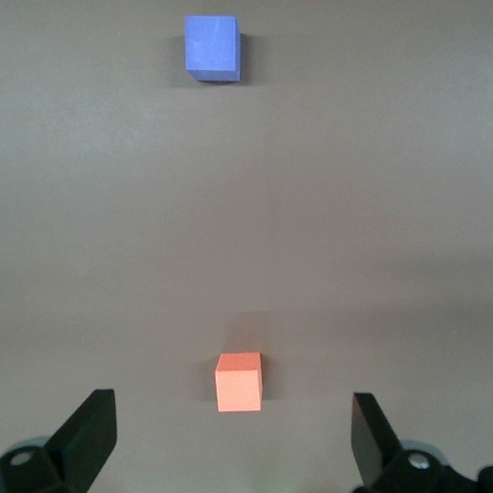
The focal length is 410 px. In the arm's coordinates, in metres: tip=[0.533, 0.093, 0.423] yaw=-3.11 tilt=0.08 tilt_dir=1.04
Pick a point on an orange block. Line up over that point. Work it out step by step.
Orange block: at (239, 382)
Going straight down, the gripper lands at: (265, 240)
Error right in the image: about -0.039 m
Error up in the image: about -0.193 m
Image right, in the arm's axes = (cos(yaw), sin(yaw)) = (cos(-3.11), sin(-3.11)) = (-1.000, -0.032)
Image up, in the arm's axes = (-sin(yaw), cos(yaw)) = (0.032, -1.000)
Move = error right * image right + error up * image up = -0.039 * (-1.000, -0.032) + (-0.193) * (0.032, -1.000) = (0.033, 0.194) m
New position = tip + move = (0.533, 0.093) + (0.033, 0.194) = (0.566, 0.287) m
Length of the move = sqrt(0.033^2 + 0.194^2) = 0.197 m
Lined up before moving (within 0.02 m)? 0.197 >= 0.02, so no
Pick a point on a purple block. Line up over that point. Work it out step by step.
Purple block: at (211, 47)
Going straight down, the gripper lands at: (265, 240)
Error right in the image: about -0.059 m
Error up in the image: about 0.243 m
Image right, in the arm's axes = (cos(yaw), sin(yaw)) = (cos(-3.11), sin(-3.11)) = (-1.000, -0.032)
Image up, in the arm's axes = (-sin(yaw), cos(yaw)) = (0.032, -1.000)
Move = error right * image right + error up * image up = -0.059 * (-1.000, -0.032) + 0.243 * (0.032, -1.000) = (0.067, -0.241) m
New position = tip + move = (0.533, 0.093) + (0.067, -0.241) = (0.600, -0.148) m
Length of the move = sqrt(0.067^2 + (-0.241)^2) = 0.250 m
Lined up before moving (within 0.02 m)? 0.250 >= 0.02, so no
